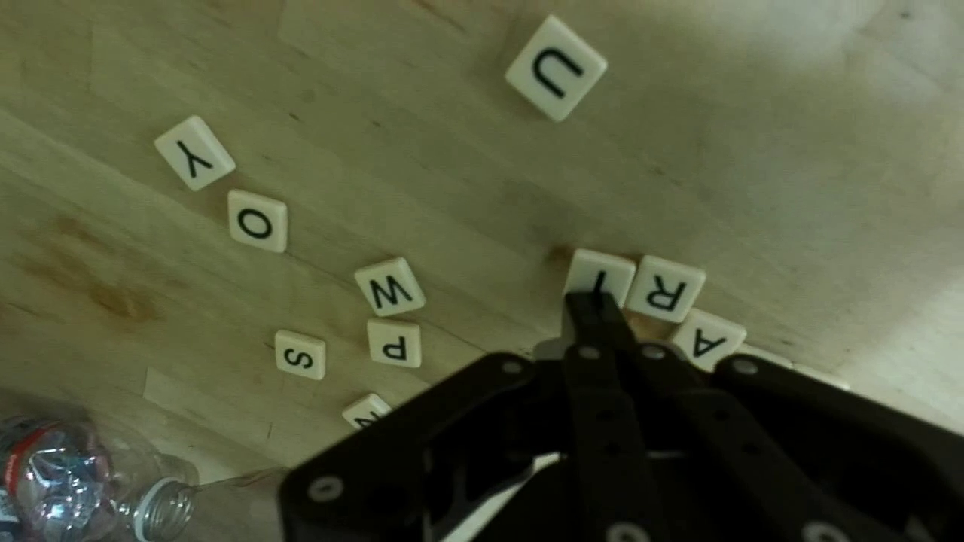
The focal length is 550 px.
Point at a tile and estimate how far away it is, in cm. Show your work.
Location: (557, 68)
Endpoints: (529, 100), (581, 39)
Apparent size = √((581 - 529)² + (100 - 39)²) = 80 px
Real size ≈ 1.9 cm
Depth = focal length × real size / apparent size = 550 × 1.9 / 80 = 13.1 cm
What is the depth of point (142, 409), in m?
0.259
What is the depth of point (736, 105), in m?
0.136
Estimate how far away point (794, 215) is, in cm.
14.8
